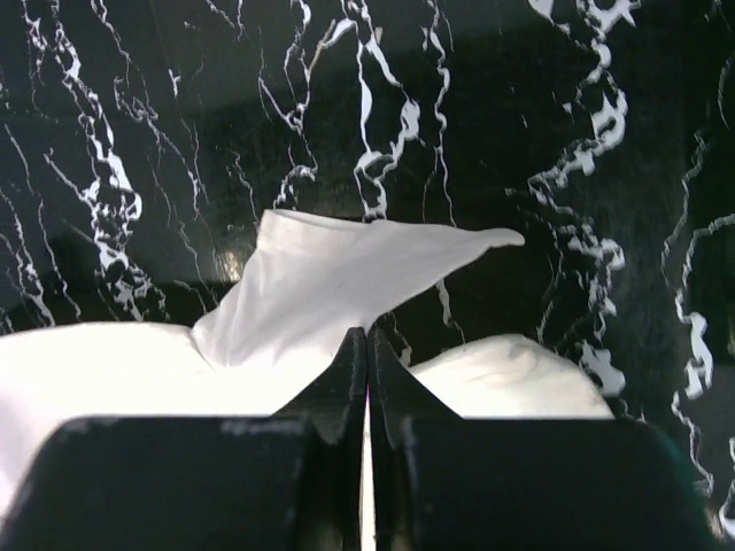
Along the optical axis, what's the offset from the surface at (400, 232) to the surface at (15, 401)?
10.7 centimetres
How far does the surface at (223, 325) lie from the point of view of this shot?
32.7 centimetres
Would the surface at (20, 256) be farther from the viewpoint than the surface at (71, 127)? Answer yes or no.
yes
Give the depth of the surface at (191, 185) relative to the camera.
31.4 centimetres
i need the depth for the surface at (565, 276)
26.4 centimetres
